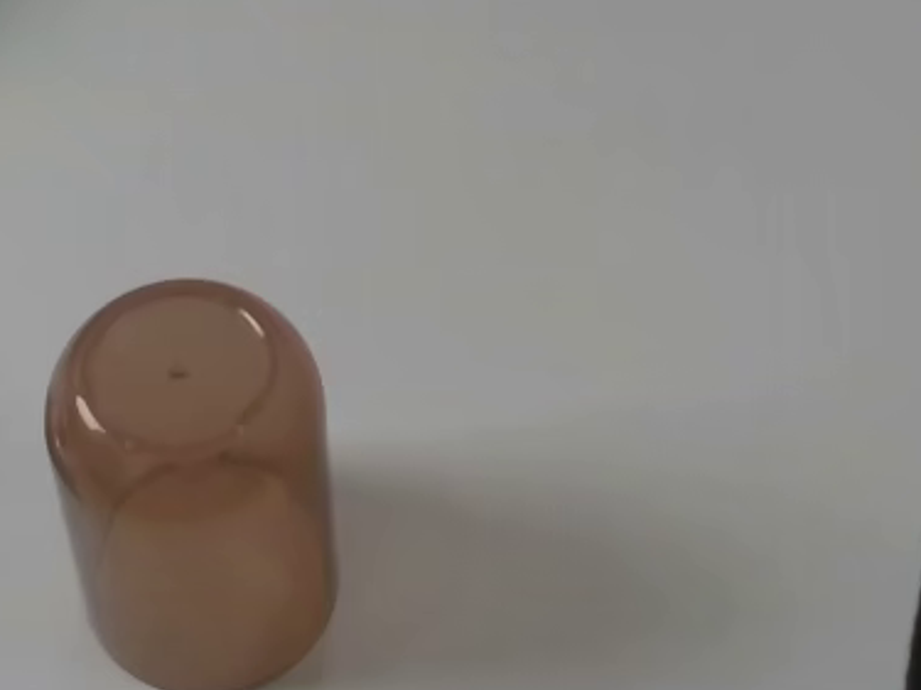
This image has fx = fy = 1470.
Operator: Is the brown cup left or right of the robot hand? Tell me briefly.
Robot: My answer: left.
Operator: Tell me the distance from the viewpoint to the brown cup. Measure in inches. Tell me briefly.
Robot: 12.1 inches.
